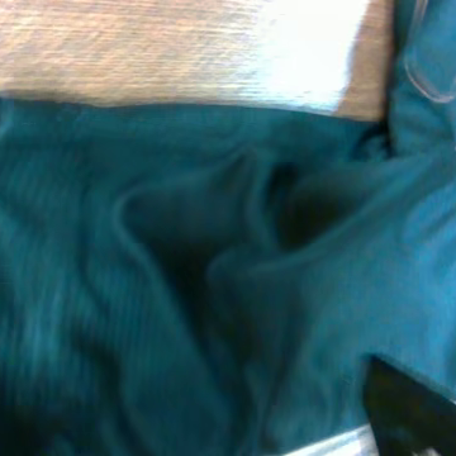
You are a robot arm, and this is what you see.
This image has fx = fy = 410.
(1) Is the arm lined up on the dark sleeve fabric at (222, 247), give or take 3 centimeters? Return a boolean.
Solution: true
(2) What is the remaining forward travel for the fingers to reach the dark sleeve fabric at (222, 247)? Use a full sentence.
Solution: Looking down the gripper's axis, the fingertips are behind the dark sleeve fabric at (222, 247) by 3.8 centimeters.
